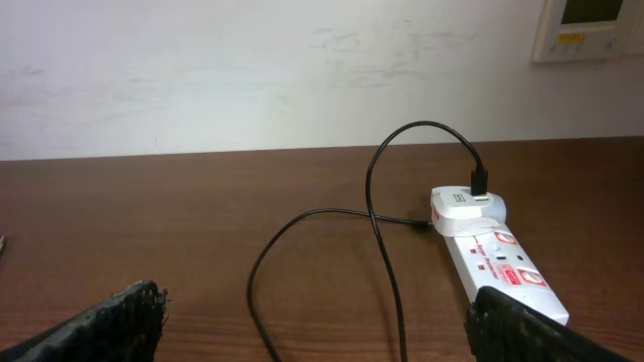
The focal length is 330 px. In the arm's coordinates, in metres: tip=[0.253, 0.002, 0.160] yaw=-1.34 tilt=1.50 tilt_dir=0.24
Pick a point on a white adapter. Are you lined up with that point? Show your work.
White adapter: pixel (493, 261)
Spot straight below the gripper: below the picture
Offset right in the picture: about 0.150 m
Offset up in the picture: about 0.164 m
Picture right, in the arm's axes = (cos(yaw), sin(yaw)) = (cos(-1.34), sin(-1.34)) = (0.229, -0.973)
Picture up, in the arm's axes = (-sin(yaw), cos(yaw)) = (0.973, 0.229)
Move = offset right * picture right + offset up * picture up = 0.150 * (0.229, -0.973) + 0.164 * (0.973, 0.229) = (0.194, -0.108) m
Target = tip + move = (0.253, 0.002) + (0.194, -0.108) = (0.447, -0.106) m
Length of the move = sqrt(0.194^2 + (-0.108)^2) = 0.222 m
Lined up (within 0.02 m)? 0.222 >= 0.02, so no
